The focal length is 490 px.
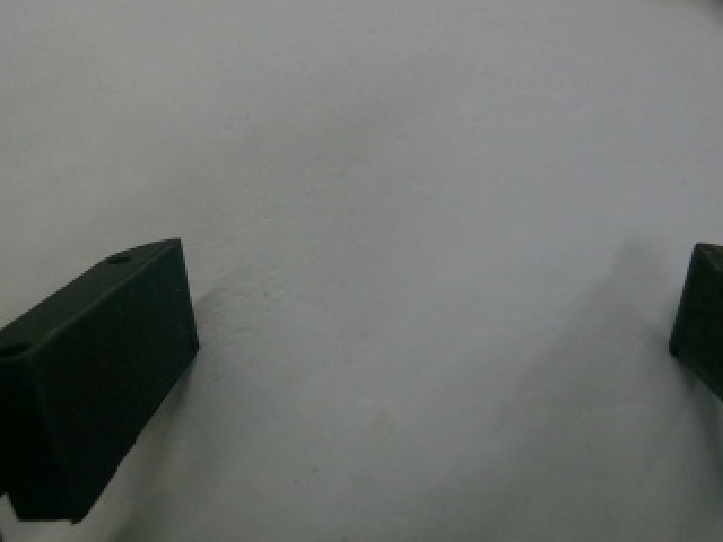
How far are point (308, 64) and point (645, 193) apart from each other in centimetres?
8.8

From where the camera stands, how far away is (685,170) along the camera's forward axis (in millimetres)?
109

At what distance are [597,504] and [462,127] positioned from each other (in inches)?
3.33

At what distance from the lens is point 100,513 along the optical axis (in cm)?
8.6

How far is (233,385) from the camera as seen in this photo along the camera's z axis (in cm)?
9.4

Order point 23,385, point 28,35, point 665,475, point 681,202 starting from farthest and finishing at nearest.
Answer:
point 28,35, point 681,202, point 665,475, point 23,385

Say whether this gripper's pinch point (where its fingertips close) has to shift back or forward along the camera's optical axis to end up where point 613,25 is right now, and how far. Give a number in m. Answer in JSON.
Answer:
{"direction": "forward", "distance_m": 0.018}

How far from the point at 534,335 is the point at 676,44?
0.313 feet

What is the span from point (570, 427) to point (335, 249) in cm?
5.8

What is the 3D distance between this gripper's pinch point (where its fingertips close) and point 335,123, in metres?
0.046

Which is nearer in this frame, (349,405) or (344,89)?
(349,405)

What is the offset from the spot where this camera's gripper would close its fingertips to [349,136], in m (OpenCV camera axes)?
(-0.022, -0.034, 0.007)

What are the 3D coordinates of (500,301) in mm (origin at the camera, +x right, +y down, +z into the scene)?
(28, 6, 98)

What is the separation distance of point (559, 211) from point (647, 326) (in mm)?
30

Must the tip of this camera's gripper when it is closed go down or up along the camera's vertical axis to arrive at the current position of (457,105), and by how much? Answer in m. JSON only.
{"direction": "up", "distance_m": 0.043}

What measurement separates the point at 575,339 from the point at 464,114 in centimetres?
6.0

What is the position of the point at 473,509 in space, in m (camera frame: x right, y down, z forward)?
(0.019, 0.041, 0.082)

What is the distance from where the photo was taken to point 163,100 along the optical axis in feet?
0.409

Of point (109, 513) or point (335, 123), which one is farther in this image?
point (335, 123)

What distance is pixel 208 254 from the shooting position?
0.349ft

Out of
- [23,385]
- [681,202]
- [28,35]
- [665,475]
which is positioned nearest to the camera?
[23,385]

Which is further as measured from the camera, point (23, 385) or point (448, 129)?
point (448, 129)

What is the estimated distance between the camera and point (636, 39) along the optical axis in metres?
0.127

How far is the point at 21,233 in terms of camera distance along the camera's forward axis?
111 mm

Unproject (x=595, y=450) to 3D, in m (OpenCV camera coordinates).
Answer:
(0.042, 0.032, 0.085)

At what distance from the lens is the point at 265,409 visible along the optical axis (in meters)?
0.092

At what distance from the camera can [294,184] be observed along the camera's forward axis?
112 millimetres
